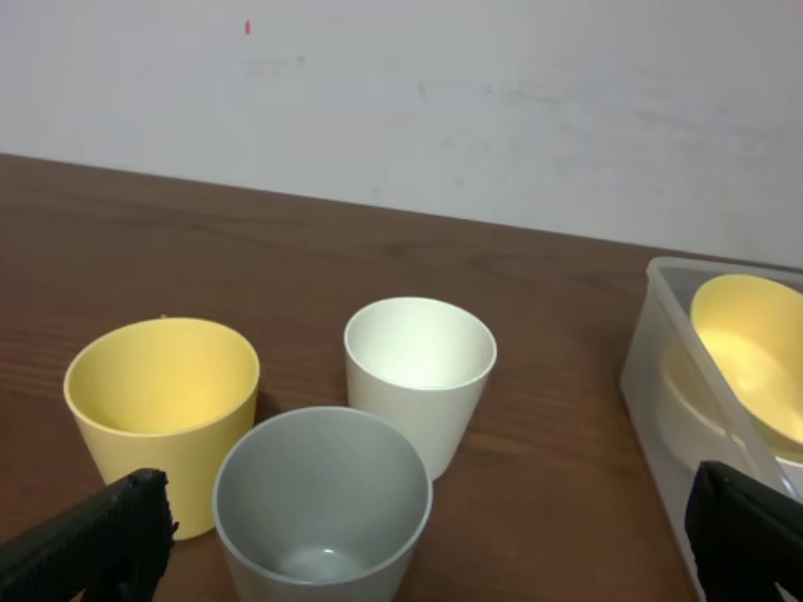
Which way must you shift to be aligned with the yellow cup at (164, 377): left or right?
a: left b: right
-> a
From the tips of the fingers, how far is it to the grey cup at (323, 490)?
a: 16 cm b: 44 cm c: 27 cm
-> a
Along the gripper's pointing direction, would the yellow cup at (164, 377) lie beyond a 7 cm advance?
a: No b: Yes
-> b
